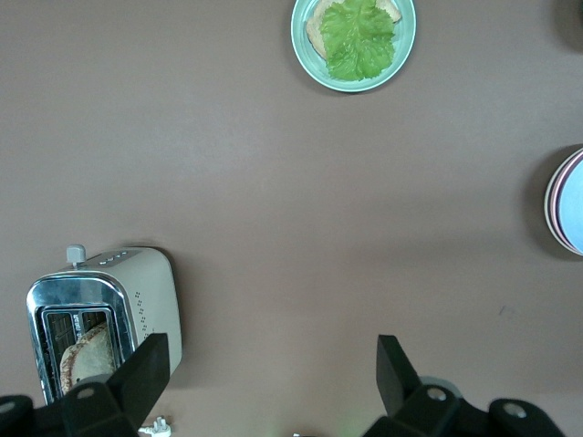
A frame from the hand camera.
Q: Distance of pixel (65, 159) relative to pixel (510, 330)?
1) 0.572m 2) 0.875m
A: 2
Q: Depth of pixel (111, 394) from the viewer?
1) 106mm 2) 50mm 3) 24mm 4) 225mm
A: 1
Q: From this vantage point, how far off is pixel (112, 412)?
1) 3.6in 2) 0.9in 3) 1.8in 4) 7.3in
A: 1
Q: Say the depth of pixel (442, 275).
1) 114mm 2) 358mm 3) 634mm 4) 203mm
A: 3
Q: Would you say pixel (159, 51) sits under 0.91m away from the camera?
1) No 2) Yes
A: 2
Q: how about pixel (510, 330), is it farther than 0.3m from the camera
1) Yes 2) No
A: 1
